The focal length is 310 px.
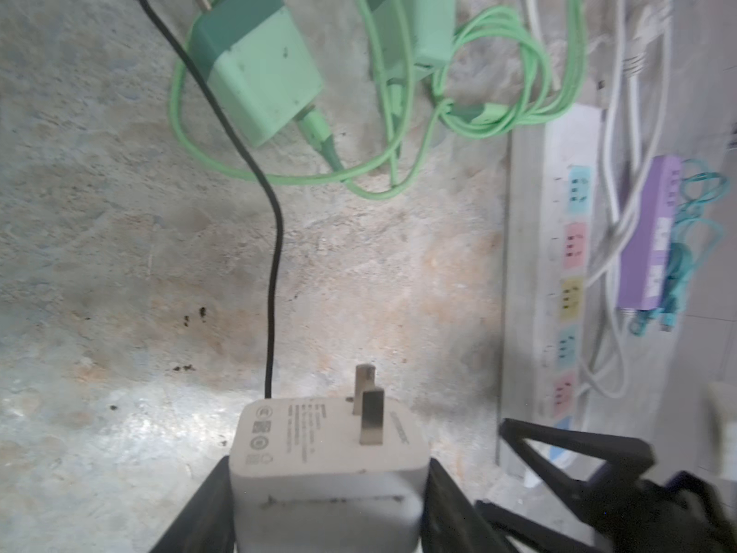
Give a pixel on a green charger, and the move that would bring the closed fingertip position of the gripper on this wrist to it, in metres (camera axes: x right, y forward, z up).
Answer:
(261, 72), offset (-0.030, 0.036, 0.134)

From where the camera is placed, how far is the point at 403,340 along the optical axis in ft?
0.74

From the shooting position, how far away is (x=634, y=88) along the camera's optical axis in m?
0.38

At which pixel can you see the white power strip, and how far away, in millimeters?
[568, 267], 291 millimeters

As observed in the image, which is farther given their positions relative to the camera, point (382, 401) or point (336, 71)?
point (336, 71)

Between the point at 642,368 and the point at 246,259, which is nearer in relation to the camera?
the point at 246,259

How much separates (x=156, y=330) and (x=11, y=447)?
0.07 meters

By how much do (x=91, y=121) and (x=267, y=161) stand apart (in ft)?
0.24

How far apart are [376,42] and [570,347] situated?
287 mm

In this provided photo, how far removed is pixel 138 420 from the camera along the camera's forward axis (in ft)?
0.42

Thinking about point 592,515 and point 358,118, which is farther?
point 592,515

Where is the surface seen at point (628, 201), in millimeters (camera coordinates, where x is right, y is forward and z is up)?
(283, 393, 76)

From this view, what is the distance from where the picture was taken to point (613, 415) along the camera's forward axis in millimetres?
476

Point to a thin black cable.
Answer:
(275, 263)

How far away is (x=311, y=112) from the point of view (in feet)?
0.49

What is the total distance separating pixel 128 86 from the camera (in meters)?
0.12

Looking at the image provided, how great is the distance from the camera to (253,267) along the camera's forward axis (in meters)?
0.15

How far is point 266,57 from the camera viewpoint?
126 mm

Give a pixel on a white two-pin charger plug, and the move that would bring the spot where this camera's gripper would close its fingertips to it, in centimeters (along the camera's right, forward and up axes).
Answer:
[328,445], offset (0.4, -1.3, 1.5)

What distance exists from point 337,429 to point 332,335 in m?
0.11

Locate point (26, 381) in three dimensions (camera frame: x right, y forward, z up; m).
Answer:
(-0.137, 0.103, -0.039)
